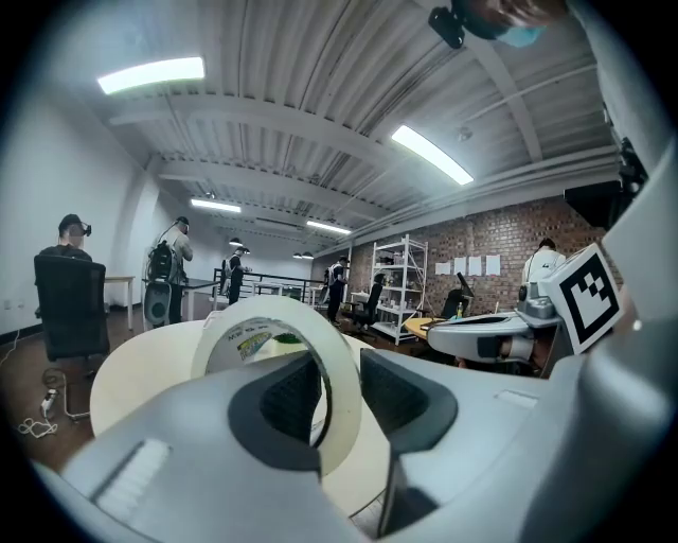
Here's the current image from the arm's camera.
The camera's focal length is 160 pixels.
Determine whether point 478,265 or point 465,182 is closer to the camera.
Point 465,182
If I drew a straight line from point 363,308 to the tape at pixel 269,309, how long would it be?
289 cm
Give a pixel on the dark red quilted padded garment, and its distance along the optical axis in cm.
I can't tell, because I don't see any dark red quilted padded garment.
